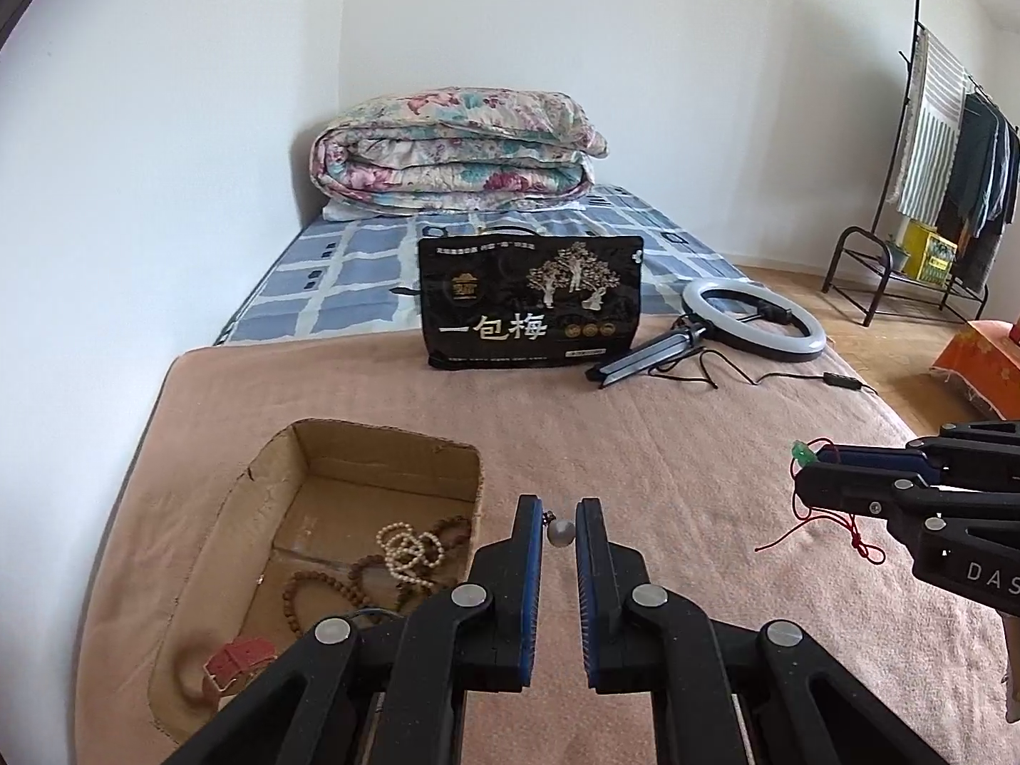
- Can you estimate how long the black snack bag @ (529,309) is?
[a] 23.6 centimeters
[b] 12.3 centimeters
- a
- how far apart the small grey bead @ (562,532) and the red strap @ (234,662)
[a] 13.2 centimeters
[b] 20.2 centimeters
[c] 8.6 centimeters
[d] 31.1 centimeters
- b
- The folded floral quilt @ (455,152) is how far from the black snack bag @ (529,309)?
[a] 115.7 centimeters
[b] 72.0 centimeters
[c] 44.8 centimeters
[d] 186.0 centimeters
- b
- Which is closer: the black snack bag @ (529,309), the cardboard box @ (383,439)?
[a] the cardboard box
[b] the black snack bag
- a
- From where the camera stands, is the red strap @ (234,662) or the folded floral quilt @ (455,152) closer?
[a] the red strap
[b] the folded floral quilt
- a
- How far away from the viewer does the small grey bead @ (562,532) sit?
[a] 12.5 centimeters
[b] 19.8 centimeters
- a
